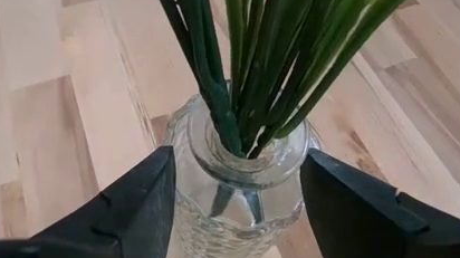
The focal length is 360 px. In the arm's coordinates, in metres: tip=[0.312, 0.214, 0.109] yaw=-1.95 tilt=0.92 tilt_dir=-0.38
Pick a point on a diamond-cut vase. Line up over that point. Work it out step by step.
Diamond-cut vase: at (231, 193)
Going straight down, the gripper lands at: (244, 159)
Gap right in the picture ≈ -0.003 m
Gap up in the picture ≈ -0.009 m
Picture right, in the arm's axes = (cos(yaw), sin(yaw)) = (cos(-1.95), sin(-1.95)) = (-0.370, -0.929)
Picture up, in the arm's axes = (-sin(yaw), cos(yaw)) = (0.929, -0.370)
Move = gap right · picture right + gap up · picture up = -0.003 · (-0.370, -0.929) + (-0.009) · (0.929, -0.370) = (-0.007, 0.006) m
Target = tip + move = (0.312, 0.214) + (-0.007, 0.006) = (0.305, 0.220) m
Length of the move = √((-0.007)² + 0.006²) = 0.009 m
Already lined up (within 0.02 m)? 0.009 < 0.02, so yes
